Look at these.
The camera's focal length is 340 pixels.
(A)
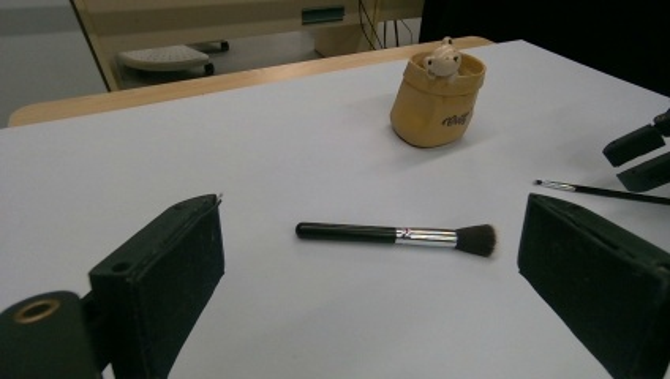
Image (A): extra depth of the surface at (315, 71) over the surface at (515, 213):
9.6 inches
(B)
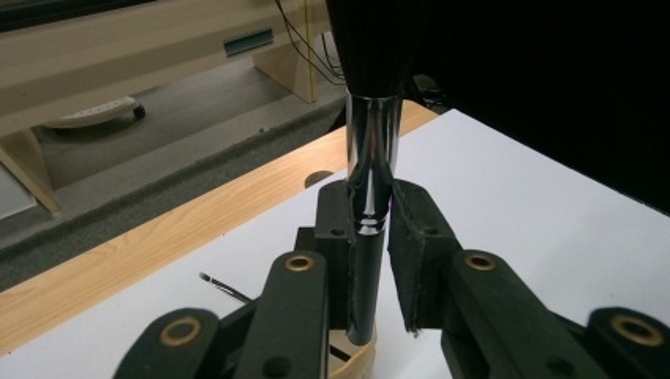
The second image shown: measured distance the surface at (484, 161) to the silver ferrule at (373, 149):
16.3 inches
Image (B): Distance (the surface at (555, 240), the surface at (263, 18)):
52.8 inches
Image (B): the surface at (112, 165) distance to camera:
57.5 inches
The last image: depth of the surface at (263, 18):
53.3 inches
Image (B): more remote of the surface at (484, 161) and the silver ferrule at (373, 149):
The surface at (484, 161)
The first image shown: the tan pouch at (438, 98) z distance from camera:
12.6 inches
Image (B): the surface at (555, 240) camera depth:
14.1 inches
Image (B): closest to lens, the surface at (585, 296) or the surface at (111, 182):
The surface at (585, 296)
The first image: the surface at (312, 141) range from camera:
14.0 inches
